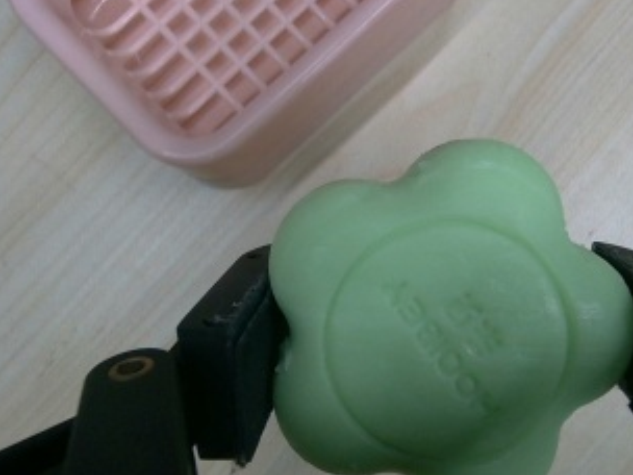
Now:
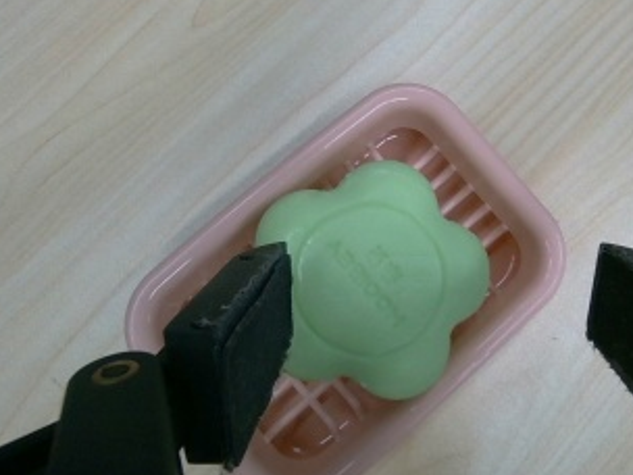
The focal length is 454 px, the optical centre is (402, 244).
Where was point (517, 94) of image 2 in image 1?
out of view
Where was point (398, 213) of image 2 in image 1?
moved
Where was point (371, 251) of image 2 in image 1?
moved
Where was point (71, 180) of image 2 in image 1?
out of view
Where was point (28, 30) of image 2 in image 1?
out of view
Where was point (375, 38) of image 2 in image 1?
out of view
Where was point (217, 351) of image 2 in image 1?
on the gripper
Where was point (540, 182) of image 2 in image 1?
out of view
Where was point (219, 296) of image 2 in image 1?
on the gripper
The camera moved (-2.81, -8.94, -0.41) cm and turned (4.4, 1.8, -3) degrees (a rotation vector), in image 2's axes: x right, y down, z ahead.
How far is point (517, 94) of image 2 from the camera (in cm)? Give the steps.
In image 1: out of view, so can't triangulate
Depth ≈ 17.7 cm
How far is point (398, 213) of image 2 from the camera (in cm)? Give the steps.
In image 1: it moved, so can't triangulate
Depth ≈ 11.8 cm
